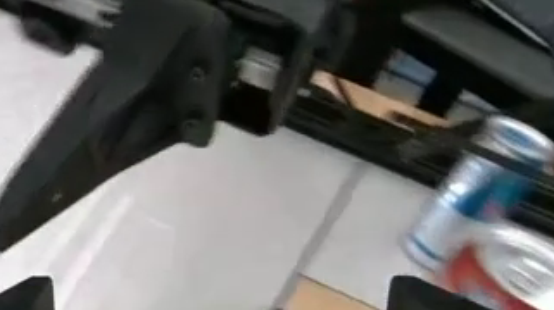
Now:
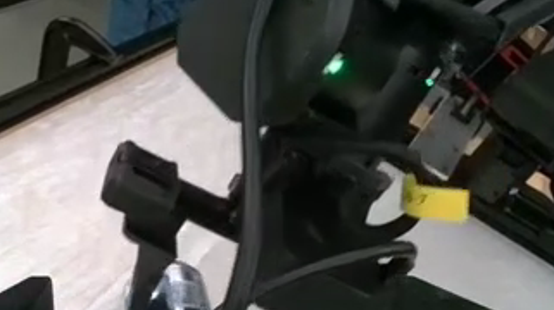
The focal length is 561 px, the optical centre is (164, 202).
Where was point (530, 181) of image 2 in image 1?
[315, 80]
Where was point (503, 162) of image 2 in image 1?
[283, 67]
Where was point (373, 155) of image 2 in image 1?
moved
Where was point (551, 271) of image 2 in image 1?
[344, 156]
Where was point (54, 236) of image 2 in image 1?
out of view
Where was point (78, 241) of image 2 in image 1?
out of view
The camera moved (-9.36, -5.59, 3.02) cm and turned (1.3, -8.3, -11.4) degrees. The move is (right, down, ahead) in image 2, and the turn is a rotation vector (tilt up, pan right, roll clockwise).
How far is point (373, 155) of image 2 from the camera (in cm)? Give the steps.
In image 1: it moved, so can't triangulate
Depth ≈ 22.5 cm
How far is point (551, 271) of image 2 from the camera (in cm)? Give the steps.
In image 1: (344, 156)
Lens distortion: too large to triangulate
Depth ≈ 54.1 cm
